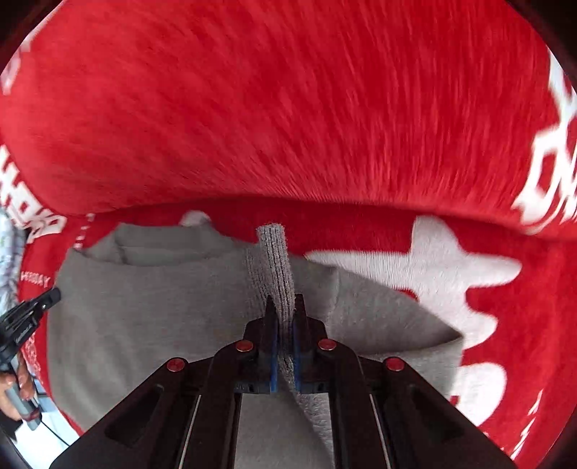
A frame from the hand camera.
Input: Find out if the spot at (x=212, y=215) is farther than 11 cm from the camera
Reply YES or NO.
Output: YES
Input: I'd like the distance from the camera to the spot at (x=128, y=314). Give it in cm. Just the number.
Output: 15.7
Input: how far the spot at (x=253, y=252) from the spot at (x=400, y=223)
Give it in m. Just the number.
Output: 0.105
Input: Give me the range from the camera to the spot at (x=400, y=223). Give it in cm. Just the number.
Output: 14.2
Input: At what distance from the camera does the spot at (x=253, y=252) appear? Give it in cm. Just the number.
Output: 14.9
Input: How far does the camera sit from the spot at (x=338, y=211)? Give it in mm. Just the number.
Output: 154
